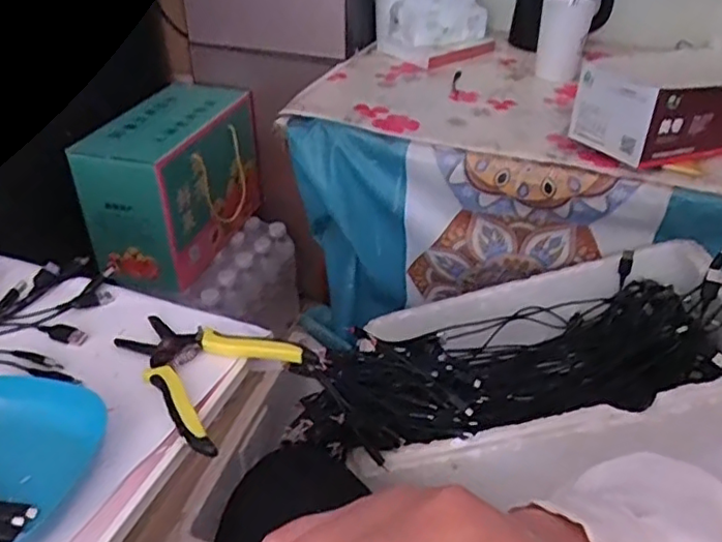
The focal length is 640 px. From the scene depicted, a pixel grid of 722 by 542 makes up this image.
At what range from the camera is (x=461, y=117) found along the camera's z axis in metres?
0.883

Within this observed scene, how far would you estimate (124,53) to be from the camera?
1.226 m

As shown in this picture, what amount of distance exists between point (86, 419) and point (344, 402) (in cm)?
25.6

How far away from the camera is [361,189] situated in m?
0.874

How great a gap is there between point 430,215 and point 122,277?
515 millimetres

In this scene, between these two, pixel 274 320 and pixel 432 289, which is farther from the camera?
pixel 274 320

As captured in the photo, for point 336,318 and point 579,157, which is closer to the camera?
point 579,157

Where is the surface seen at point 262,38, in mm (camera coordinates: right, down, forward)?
(-170, -400, 1112)

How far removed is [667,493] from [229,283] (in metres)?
0.922

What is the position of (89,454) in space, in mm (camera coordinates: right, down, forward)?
(-185, 125, 440)

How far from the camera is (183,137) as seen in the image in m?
1.006

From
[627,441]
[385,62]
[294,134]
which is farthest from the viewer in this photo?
[385,62]

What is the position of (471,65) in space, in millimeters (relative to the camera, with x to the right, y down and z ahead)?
(174, -325, 1021)

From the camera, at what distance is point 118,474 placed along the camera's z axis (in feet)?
1.432

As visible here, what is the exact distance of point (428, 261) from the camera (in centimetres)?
95.4

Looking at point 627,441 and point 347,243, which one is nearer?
point 627,441

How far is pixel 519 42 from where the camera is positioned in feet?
3.770

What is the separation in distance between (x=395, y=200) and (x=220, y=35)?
498 mm

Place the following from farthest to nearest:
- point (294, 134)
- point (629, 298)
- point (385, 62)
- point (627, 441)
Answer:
point (385, 62), point (294, 134), point (629, 298), point (627, 441)

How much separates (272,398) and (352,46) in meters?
0.606

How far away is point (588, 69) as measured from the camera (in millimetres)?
757

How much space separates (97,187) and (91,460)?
64.1 cm

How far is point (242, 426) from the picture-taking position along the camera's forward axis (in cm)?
94.0
